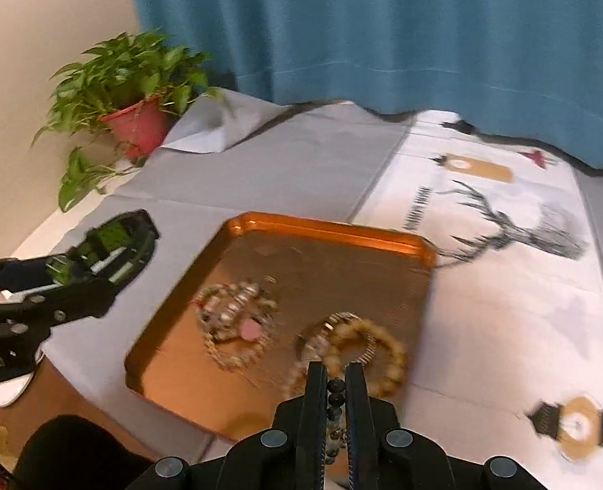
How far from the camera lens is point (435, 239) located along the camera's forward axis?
0.360 meters

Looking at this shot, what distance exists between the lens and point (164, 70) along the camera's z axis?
0.551 m

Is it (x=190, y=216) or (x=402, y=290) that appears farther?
(x=190, y=216)

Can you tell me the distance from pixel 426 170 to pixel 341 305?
0.920 feet

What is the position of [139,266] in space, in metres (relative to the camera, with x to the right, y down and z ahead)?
(-0.090, 0.010, 0.175)

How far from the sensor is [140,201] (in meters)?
0.558

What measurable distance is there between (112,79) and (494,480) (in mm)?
766

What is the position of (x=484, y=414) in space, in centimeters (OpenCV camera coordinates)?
(13.6, 12.5, 20.5)

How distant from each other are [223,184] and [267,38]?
36.6 centimetres

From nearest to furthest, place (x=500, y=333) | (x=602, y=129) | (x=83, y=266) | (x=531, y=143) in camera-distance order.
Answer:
(x=83, y=266), (x=500, y=333), (x=602, y=129), (x=531, y=143)

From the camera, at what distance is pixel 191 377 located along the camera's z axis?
0.908 ft

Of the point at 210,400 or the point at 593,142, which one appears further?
the point at 593,142

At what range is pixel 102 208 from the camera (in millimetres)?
580

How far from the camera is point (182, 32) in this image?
0.658m

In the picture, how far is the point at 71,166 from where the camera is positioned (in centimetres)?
64.4

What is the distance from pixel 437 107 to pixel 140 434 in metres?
0.708

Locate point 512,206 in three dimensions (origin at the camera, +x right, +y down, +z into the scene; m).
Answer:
(0.279, -0.059, 0.389)

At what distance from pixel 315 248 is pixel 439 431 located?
0.768 ft

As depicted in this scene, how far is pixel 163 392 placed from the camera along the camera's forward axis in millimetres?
268

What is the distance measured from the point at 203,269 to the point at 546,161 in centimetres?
57.7

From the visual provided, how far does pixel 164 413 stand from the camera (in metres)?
0.252

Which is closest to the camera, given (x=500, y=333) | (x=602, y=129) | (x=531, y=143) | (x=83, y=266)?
(x=83, y=266)

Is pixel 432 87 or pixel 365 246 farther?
pixel 432 87
